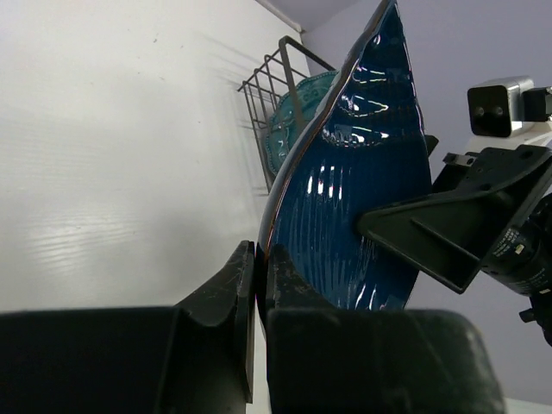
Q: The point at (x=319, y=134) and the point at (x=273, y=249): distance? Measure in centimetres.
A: About 6.2 centimetres apart.
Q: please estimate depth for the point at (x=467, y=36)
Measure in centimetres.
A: Depth: 67.0 centimetres.
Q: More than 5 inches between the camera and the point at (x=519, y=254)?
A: yes
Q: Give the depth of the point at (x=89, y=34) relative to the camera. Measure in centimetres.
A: About 33.4 centimetres from the camera.
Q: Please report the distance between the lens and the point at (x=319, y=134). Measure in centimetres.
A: 16.1 centimetres.
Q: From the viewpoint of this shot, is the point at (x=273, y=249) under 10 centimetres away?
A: no
